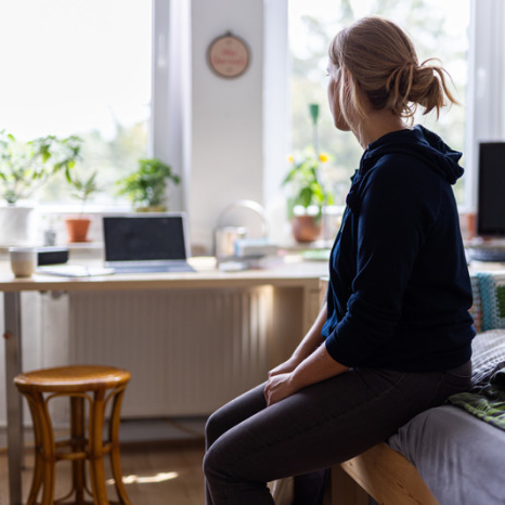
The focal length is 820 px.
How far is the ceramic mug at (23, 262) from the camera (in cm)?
245.1
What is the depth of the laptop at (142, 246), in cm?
284.2
